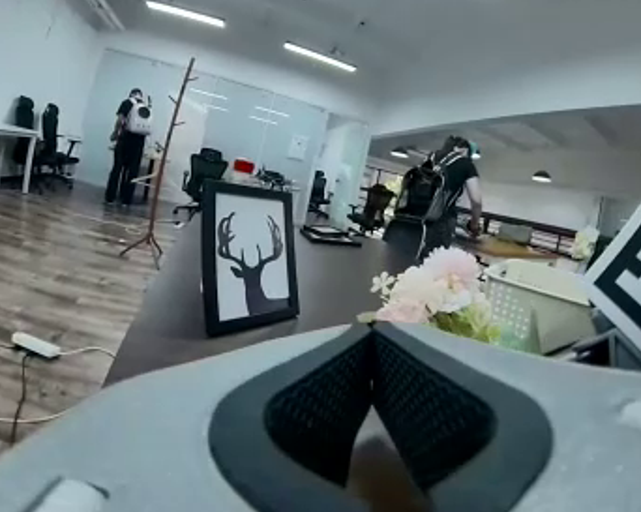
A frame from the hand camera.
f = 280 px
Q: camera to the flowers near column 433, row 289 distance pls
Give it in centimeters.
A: 21 cm
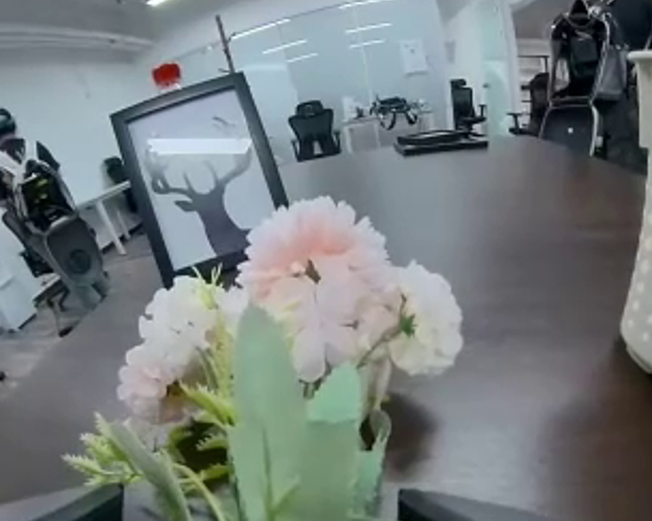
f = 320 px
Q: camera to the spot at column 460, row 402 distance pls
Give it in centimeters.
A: 14 cm
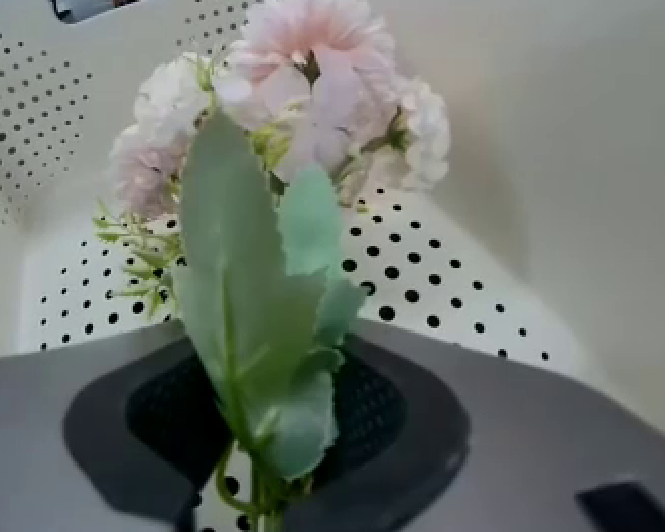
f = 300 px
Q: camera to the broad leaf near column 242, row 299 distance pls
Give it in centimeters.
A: 8 cm
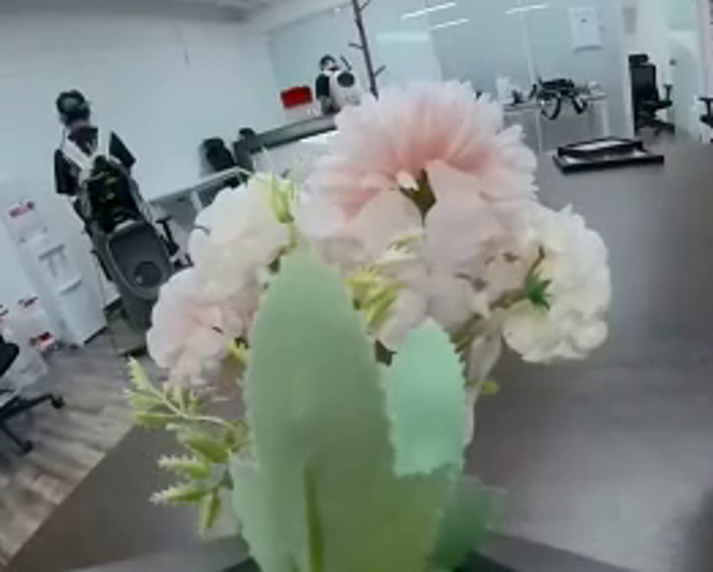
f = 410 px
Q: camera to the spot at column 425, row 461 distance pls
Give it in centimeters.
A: 8 cm
